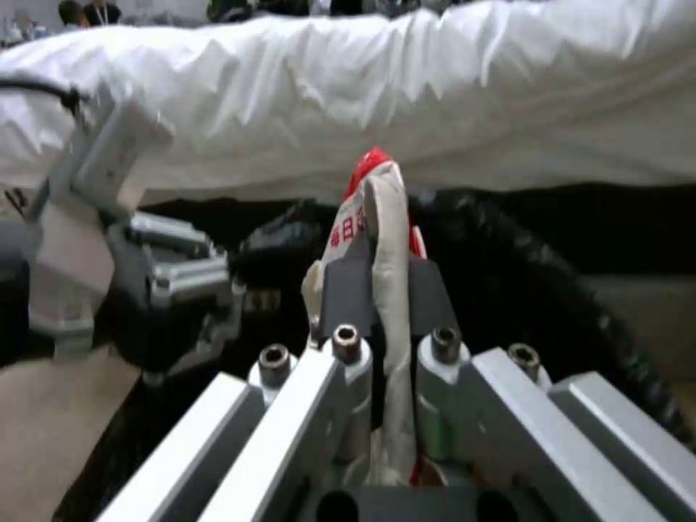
Taking point (615, 96) as the reference, how far behind it is point (0, 402) in depth? No need to be exact. Tell me briefly.
Answer: About 283 mm.
Taking point (593, 141) as the reference, how far behind it is point (96, 394) in depth? No need to be exact. Tell me briefly.
Answer: About 239 mm.
Taking point (595, 214) as the reference, how far behind it is point (72, 407) in depth? No need to be exact. Tell me briefly.
Answer: About 175 mm.
